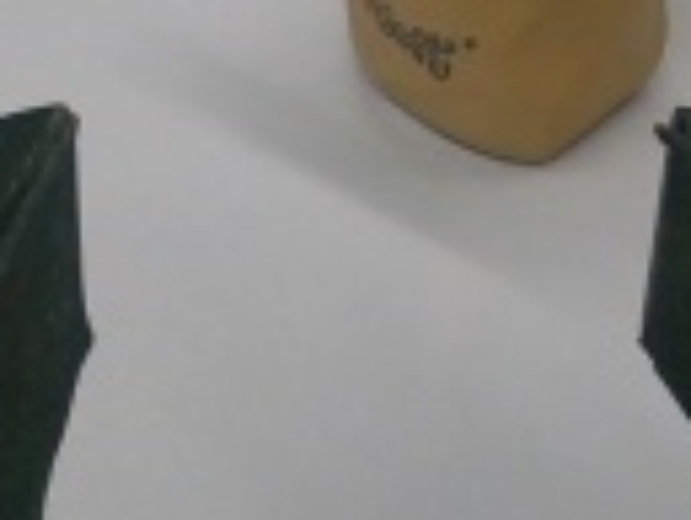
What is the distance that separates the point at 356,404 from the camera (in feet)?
0.856

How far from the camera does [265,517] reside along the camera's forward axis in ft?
0.804

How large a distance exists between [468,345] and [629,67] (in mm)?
83

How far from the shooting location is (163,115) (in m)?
0.329

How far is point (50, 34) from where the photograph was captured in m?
0.359

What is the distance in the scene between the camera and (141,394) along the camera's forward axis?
10.55 inches

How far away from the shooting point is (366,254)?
0.947ft

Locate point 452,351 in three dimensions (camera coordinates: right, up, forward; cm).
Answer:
(2.4, -2.0, 26.8)

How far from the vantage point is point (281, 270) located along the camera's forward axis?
0.288 m

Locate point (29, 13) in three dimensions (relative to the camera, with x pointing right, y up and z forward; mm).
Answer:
(-102, 80, 367)

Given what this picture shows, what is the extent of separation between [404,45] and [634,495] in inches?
4.72

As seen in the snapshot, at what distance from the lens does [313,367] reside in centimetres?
26.8

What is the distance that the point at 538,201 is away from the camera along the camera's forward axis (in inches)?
11.61

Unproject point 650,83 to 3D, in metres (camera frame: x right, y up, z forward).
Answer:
(0.082, 0.048, 0.319)

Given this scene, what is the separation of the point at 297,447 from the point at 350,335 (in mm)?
31
